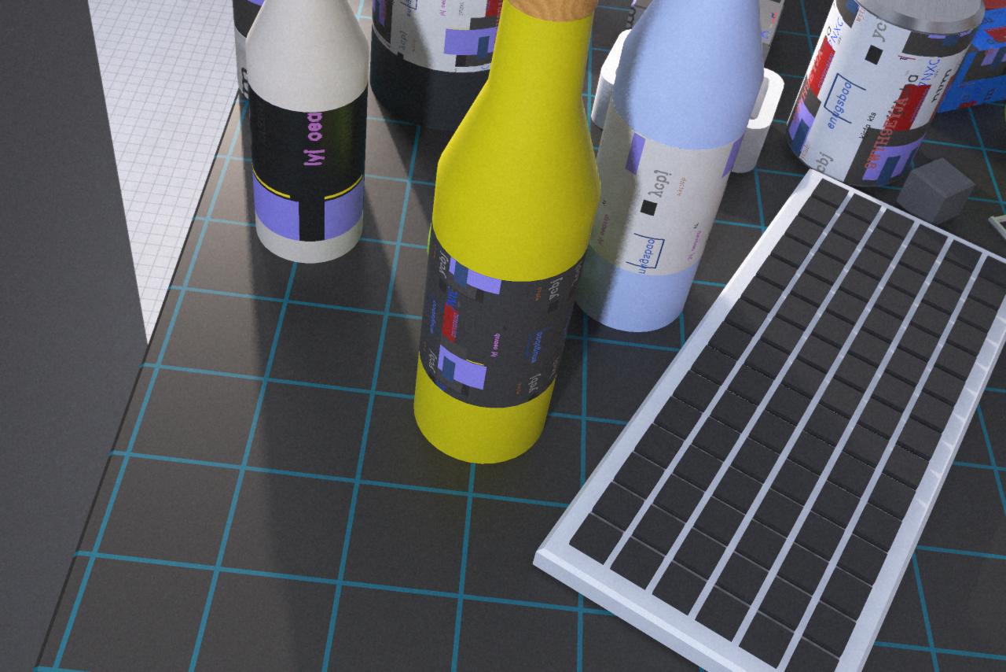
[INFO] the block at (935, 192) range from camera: 62.4 cm
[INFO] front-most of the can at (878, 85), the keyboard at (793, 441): the keyboard
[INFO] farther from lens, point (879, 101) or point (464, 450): point (879, 101)
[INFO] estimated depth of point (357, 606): 44.9 cm
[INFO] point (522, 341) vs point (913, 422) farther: point (913, 422)
